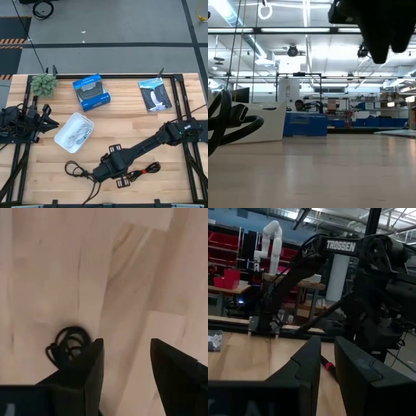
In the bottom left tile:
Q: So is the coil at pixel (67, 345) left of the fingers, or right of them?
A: left
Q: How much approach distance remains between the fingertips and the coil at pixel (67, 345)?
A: 84 mm
